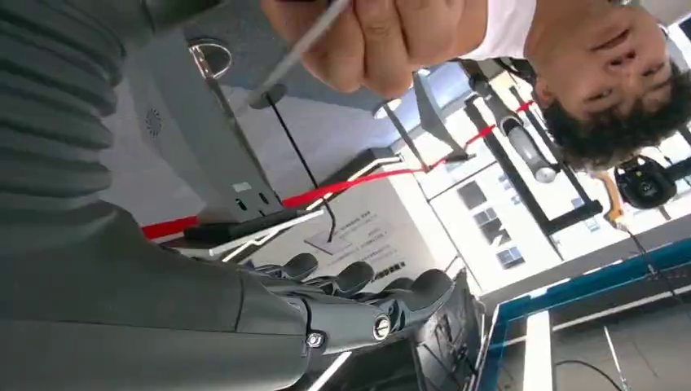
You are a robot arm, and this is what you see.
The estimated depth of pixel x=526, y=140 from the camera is 160.1 centimeters.
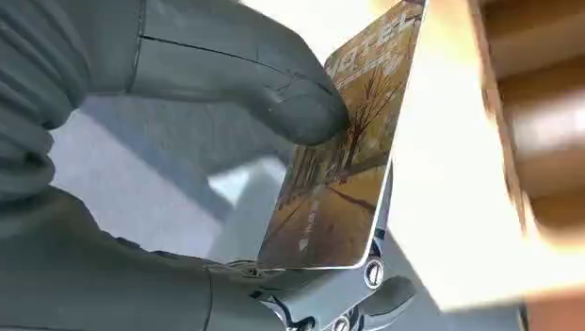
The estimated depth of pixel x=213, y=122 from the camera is 142.2 centimeters.
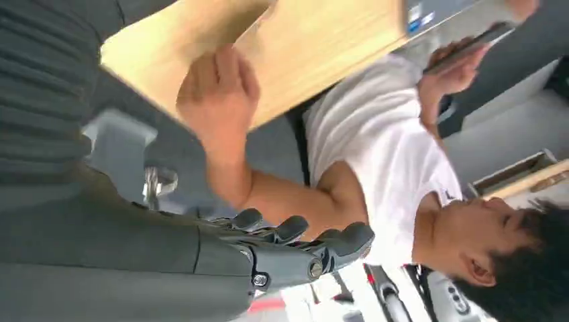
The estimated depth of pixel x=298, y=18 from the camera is 39.2 centimeters.
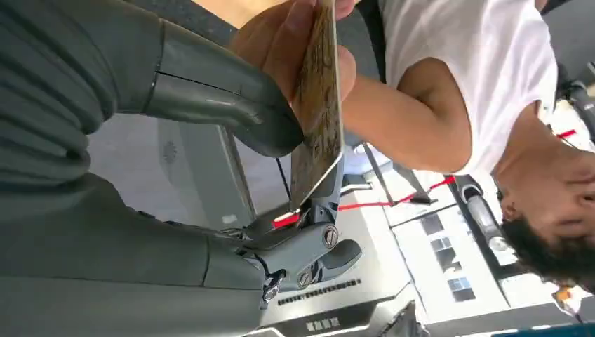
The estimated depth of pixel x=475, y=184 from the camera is 156.8 centimeters.
